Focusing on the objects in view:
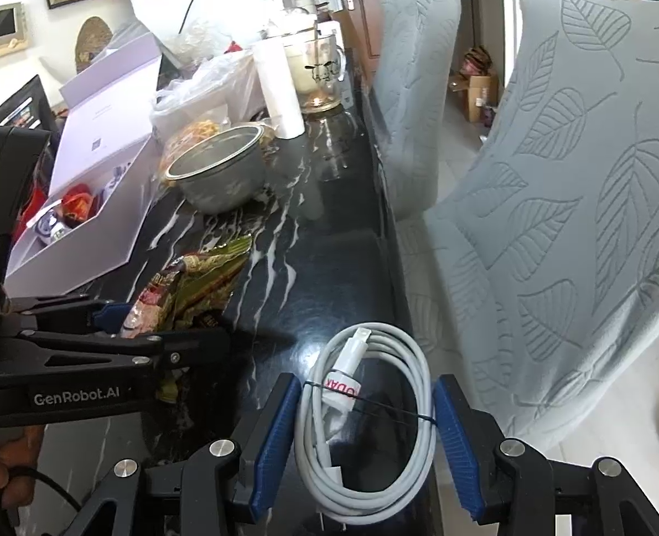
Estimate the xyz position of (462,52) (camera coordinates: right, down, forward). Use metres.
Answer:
(1.158, -2.030, 2.528)

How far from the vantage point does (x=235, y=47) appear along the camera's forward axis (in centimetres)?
75.0

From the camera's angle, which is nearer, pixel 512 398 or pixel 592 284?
pixel 592 284

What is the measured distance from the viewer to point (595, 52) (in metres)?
0.24

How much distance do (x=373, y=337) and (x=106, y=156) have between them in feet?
1.61

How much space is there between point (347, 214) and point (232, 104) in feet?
0.88

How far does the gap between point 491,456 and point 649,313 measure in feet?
0.82

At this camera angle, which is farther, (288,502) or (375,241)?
(375,241)

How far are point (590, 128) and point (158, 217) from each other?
1.548 feet

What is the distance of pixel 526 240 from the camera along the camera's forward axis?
1.164 ft

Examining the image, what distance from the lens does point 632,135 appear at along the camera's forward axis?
0.20m

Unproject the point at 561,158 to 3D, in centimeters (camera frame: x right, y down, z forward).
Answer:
(25.4, -13.0, 30.4)

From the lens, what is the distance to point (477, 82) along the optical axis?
183.1 cm

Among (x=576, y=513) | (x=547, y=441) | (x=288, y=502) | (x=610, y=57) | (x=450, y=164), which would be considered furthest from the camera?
(x=450, y=164)

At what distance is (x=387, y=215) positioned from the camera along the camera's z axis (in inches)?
10.12

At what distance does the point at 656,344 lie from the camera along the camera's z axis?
0.71m

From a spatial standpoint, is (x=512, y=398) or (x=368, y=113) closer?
(x=512, y=398)

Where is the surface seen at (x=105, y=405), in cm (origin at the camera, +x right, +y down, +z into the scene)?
(-8.1, 4.6, 9.5)

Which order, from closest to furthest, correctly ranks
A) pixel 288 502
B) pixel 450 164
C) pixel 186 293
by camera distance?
pixel 288 502 < pixel 186 293 < pixel 450 164

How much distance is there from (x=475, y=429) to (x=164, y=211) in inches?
14.37

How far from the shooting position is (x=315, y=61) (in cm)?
40.3

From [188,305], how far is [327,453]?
0.357 ft

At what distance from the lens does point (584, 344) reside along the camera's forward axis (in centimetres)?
24.9
